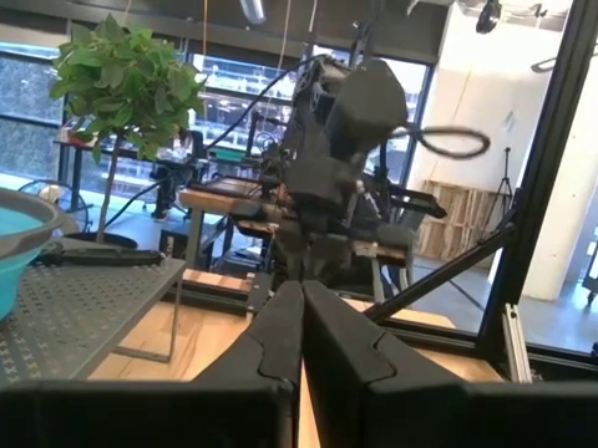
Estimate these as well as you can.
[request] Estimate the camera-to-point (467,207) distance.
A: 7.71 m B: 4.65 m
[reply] B
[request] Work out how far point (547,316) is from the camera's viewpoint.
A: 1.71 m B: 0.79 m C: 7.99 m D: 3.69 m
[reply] D
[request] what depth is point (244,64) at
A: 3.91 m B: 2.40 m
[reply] A
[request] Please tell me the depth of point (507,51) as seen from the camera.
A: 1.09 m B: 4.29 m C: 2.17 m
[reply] B
